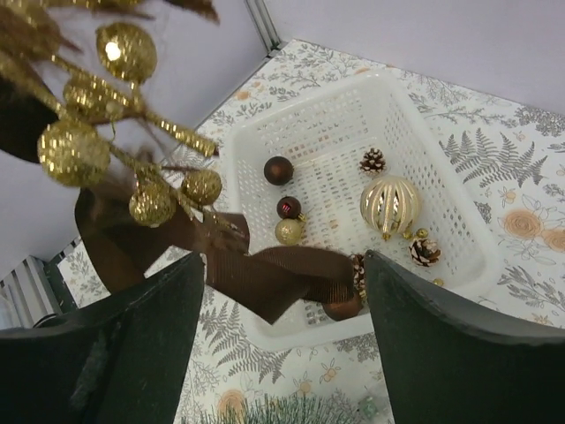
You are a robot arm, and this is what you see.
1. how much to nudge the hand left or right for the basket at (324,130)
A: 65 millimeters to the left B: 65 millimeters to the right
B
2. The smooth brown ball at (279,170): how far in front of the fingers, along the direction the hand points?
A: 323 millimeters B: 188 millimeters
A
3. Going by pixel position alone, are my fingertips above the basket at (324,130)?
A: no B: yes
A
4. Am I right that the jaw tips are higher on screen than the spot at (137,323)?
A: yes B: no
A
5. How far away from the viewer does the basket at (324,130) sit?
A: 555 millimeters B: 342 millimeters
A
